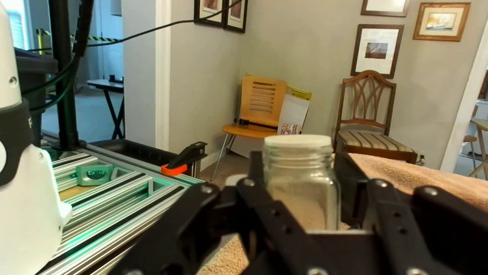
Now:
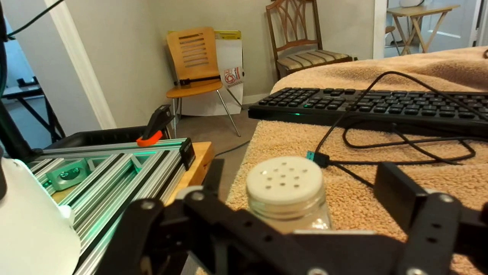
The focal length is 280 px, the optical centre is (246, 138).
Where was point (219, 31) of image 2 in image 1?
[291, 87]
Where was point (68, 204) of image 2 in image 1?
[73, 203]
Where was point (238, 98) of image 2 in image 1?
hidden
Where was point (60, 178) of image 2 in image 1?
[85, 175]
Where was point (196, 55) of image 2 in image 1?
[263, 102]
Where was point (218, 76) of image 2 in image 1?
[275, 127]
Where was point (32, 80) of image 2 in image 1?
[121, 79]
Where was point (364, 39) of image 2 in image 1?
[437, 140]
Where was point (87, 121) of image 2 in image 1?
[146, 129]
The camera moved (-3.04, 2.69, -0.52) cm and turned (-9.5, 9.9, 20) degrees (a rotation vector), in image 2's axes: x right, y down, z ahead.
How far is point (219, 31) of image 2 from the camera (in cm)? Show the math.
Same point in image 1: (291, 87)
Lens distortion: small
With the camera's turn undone = (291, 87) rotated by (9.5, -9.9, -20) degrees = (215, 34)
Shift in x = 215 − 219 = -4 px, too small to triangulate
Depth ≈ 232.4 cm
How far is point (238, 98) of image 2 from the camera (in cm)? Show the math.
Same point in image 1: hidden, so can't triangulate
Depth ≈ 251.8 cm
